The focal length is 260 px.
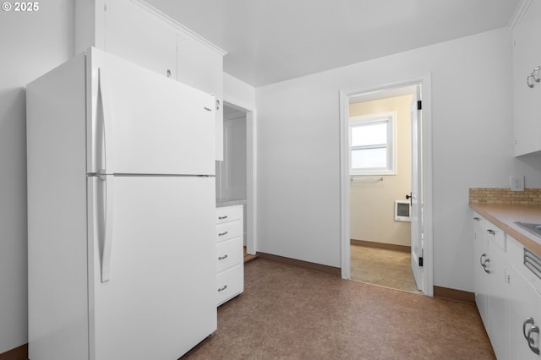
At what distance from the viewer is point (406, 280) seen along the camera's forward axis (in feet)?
9.36

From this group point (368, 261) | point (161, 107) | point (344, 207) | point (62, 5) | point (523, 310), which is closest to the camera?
point (523, 310)

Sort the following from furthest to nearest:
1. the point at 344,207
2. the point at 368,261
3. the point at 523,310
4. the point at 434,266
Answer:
the point at 368,261 > the point at 344,207 > the point at 434,266 > the point at 523,310

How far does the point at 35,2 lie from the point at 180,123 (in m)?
1.25

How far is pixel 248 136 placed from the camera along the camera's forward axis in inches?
142

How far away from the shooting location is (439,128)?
2420 millimetres

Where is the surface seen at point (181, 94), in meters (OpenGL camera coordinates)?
(-0.54, 0.52, -1.56)

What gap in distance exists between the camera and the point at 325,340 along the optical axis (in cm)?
178

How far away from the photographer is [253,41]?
244 cm

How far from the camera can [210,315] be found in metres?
1.75

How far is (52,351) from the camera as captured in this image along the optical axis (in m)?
1.35

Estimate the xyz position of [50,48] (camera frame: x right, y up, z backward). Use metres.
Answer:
(-1.45, 0.87, -1.70)

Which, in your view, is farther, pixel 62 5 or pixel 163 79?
pixel 62 5

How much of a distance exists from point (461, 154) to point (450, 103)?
0.48 meters

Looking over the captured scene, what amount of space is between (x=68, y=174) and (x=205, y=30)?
1.69 meters

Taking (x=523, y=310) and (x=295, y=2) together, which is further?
(x=295, y=2)

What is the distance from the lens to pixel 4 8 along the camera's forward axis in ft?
4.98

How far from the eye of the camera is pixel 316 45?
2498mm

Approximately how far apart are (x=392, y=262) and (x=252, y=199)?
6.84 ft

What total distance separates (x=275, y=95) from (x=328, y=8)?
158cm

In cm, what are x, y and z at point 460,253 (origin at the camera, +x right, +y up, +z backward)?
(172, -67, -233)

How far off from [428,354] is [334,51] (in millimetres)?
2633
